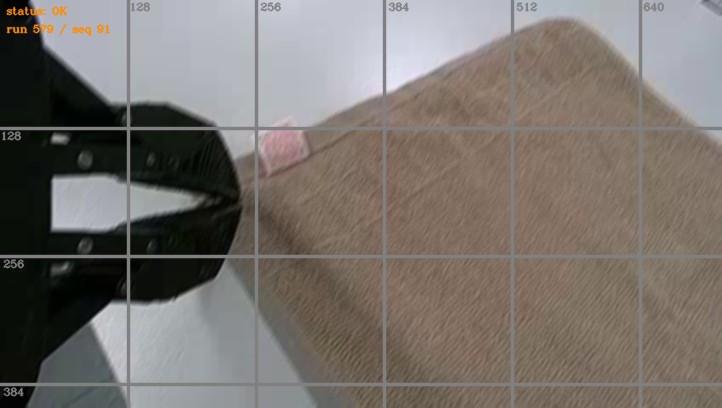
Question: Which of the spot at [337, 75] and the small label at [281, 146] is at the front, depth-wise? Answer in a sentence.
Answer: Depth-wise, of the spot at [337, 75] and the small label at [281, 146], the nearer is the small label at [281, 146].

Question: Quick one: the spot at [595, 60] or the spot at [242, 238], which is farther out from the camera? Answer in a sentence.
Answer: Between the spot at [242, 238] and the spot at [595, 60], the greater distance from the camera belongs to the spot at [595, 60].

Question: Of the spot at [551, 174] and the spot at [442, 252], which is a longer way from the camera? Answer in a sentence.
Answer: Between the spot at [551, 174] and the spot at [442, 252], the greater distance from the camera belongs to the spot at [551, 174].

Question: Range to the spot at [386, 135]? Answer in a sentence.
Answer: The spot at [386, 135] appears at a camera distance of 0.240 meters.

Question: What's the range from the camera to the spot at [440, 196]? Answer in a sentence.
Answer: The camera's distance to the spot at [440, 196] comes out to 0.231 meters.

